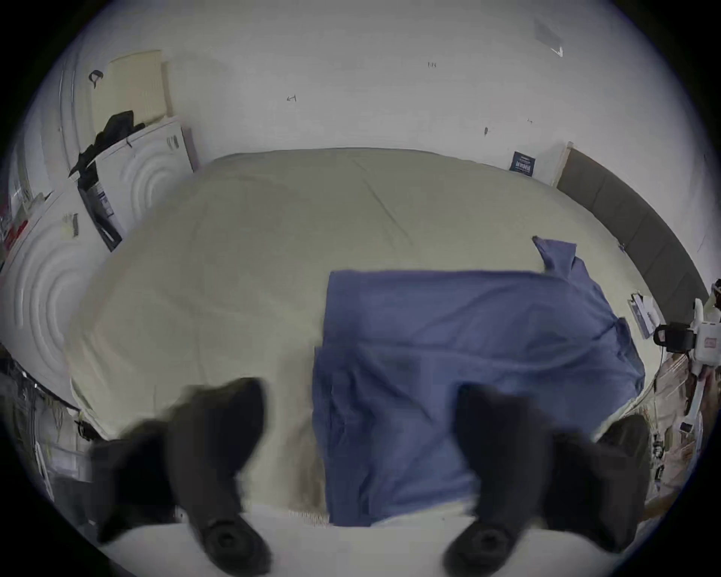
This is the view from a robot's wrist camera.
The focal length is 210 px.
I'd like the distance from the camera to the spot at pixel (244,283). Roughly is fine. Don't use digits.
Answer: two hundred eighty-nine millimetres
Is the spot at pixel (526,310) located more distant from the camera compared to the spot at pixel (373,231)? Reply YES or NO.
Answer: NO
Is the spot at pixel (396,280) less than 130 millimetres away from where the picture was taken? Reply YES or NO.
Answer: NO
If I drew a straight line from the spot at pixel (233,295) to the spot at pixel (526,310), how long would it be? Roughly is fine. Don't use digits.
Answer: four hundred eight millimetres
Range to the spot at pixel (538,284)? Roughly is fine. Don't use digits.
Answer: two hundred ninety-three millimetres
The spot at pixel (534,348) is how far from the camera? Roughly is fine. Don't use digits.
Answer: one hundred ninety-five millimetres
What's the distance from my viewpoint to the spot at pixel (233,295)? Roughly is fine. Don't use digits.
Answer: two hundred seventy-six millimetres
